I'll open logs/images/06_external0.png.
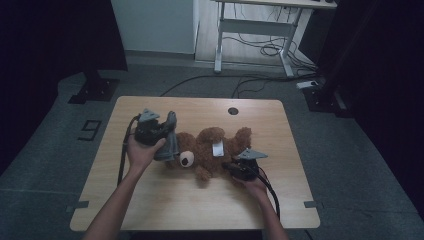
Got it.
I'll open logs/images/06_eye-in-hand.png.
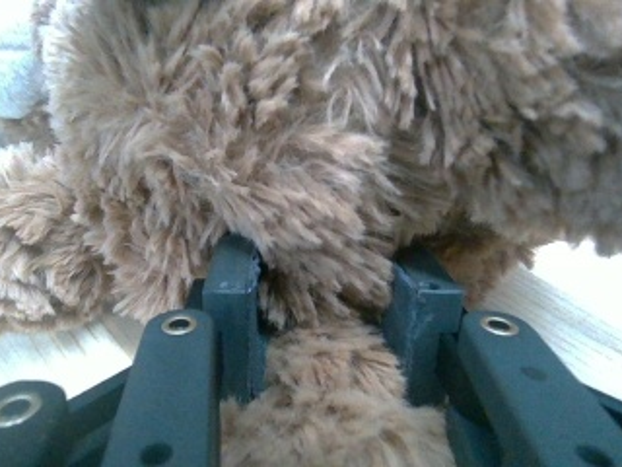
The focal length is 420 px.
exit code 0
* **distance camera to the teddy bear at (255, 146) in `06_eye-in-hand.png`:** 8 centimeters
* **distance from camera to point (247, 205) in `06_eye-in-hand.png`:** 8 centimeters
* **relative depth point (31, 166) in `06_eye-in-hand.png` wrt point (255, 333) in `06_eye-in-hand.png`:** 4 centimeters
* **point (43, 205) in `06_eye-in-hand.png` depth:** 11 centimeters
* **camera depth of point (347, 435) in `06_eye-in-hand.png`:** 8 centimeters
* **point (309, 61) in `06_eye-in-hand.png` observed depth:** 7 centimeters
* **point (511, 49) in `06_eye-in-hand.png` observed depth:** 7 centimeters
